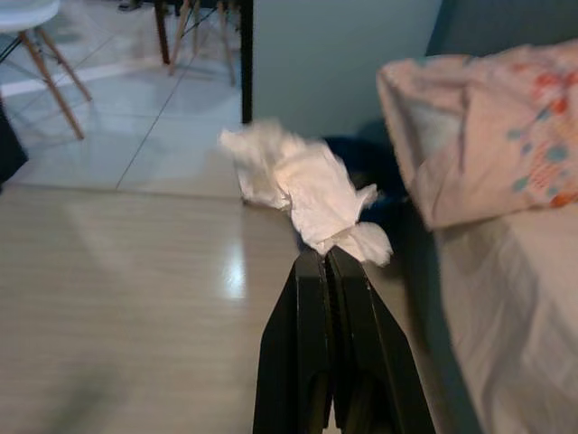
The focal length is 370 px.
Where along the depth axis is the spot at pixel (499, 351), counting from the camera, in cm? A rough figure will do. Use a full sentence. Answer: In camera coordinates, the spot at pixel (499, 351) has a depth of 52 cm.
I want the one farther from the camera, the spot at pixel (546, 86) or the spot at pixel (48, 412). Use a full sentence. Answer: Ranking the spot at pixel (546, 86) and the spot at pixel (48, 412) by depth, the farther comes out as the spot at pixel (48, 412).
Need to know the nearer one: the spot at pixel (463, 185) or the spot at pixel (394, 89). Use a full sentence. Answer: Between the spot at pixel (394, 89) and the spot at pixel (463, 185), the nearer to the camera turns out to be the spot at pixel (463, 185).
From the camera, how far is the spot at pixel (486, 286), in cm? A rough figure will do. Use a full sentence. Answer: From the lens, the spot at pixel (486, 286) is about 58 cm away.
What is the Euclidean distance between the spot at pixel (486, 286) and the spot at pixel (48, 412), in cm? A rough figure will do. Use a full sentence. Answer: The distance of the spot at pixel (486, 286) from the spot at pixel (48, 412) is about 90 cm.
